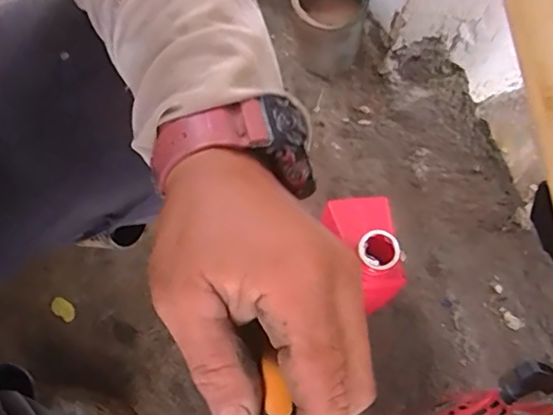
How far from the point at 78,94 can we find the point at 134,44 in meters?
0.105

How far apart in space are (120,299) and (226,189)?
1.694ft

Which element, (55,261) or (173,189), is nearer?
(173,189)

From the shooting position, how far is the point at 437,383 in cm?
66.1

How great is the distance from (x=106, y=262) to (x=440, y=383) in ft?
1.508

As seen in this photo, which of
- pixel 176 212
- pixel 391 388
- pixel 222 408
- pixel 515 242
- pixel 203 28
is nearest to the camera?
pixel 222 408

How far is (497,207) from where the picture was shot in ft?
2.452

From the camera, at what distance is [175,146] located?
0.243 metres

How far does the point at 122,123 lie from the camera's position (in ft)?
1.196

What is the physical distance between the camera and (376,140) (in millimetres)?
783

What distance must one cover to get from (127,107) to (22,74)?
0.239 ft

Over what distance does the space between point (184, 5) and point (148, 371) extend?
493mm

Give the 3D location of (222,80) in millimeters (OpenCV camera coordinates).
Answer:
(-24, -54, 246)

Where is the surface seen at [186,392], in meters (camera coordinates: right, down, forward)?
(-0.111, 0.229, 0.635)

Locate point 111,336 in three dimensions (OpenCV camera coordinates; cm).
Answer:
(-21.1, 16.6, 66.5)

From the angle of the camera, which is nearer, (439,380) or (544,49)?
(544,49)

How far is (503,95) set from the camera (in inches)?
41.68

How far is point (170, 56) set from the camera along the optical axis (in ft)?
0.833

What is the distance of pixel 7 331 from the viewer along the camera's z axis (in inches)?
25.43

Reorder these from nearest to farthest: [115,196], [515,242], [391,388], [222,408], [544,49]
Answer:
[544,49], [222,408], [115,196], [391,388], [515,242]

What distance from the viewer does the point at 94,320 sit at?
2.198 ft

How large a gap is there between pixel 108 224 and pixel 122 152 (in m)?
0.067

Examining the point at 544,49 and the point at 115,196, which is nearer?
the point at 544,49
